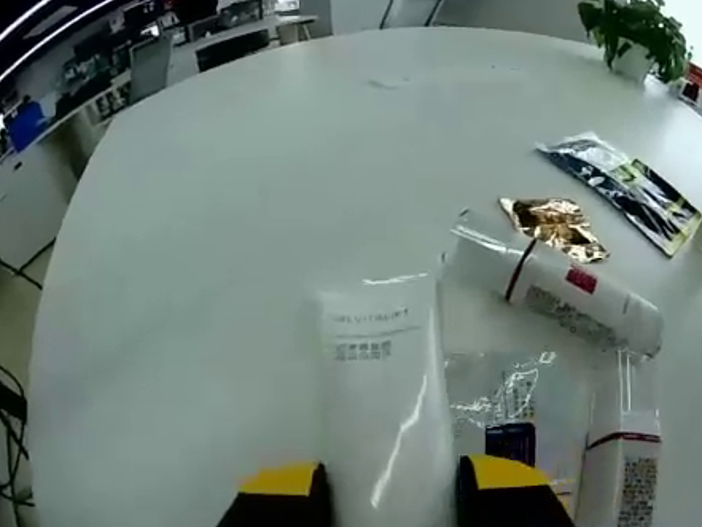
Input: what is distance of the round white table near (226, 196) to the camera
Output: ~25.5 centimetres
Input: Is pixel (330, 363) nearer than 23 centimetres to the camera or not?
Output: yes
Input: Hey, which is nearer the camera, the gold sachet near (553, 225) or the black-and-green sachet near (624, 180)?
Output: the gold sachet
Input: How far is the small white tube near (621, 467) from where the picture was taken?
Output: ~7.1 centimetres
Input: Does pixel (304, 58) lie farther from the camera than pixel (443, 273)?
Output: yes
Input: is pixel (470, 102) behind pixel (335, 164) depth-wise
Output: yes
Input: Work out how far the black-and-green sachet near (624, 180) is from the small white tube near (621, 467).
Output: ~26.9 centimetres
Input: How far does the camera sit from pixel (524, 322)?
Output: ~14.8 centimetres
